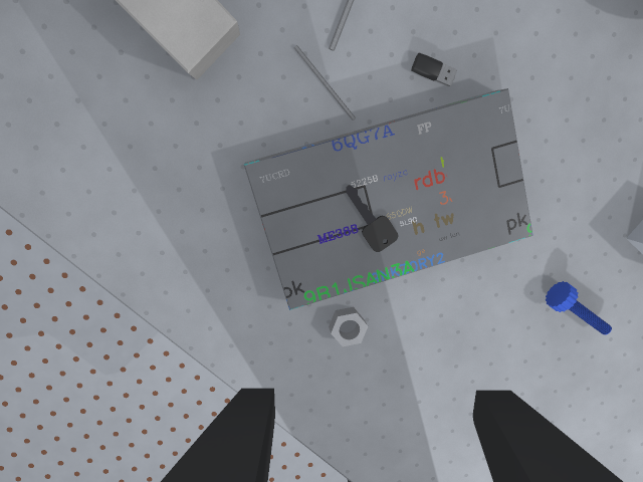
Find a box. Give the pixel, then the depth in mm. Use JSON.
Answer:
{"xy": [402, 179], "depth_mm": 343}

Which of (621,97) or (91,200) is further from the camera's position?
(621,97)

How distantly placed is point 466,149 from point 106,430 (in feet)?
4.266

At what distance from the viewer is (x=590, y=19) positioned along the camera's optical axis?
35.5 centimetres

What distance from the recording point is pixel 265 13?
1.076 feet

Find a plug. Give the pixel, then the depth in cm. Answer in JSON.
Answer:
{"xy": [433, 69], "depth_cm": 34.1}

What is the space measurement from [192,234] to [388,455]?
9.97 inches

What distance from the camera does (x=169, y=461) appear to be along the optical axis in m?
1.335

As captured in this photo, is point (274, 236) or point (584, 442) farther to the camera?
point (584, 442)

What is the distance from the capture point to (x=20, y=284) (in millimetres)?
1180

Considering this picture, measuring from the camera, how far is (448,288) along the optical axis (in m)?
0.390

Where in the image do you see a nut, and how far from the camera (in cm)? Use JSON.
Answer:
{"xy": [353, 334], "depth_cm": 38.1}

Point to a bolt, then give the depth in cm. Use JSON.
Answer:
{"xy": [567, 300], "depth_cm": 37.8}

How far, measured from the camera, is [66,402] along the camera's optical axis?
1.261 meters

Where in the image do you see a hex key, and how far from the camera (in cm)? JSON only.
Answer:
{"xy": [341, 24], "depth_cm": 33.2}

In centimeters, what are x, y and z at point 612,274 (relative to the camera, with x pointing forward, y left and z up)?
(40.5, -24.5, -2.8)

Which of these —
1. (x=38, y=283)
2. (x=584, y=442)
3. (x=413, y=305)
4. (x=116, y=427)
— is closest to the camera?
(x=413, y=305)

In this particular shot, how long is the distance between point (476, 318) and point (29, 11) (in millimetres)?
392

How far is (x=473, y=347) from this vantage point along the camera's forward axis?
0.405 m

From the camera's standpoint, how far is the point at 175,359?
1.271m

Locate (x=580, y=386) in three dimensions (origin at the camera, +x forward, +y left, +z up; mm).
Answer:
(426, -229, -129)

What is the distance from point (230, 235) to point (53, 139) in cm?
13.6
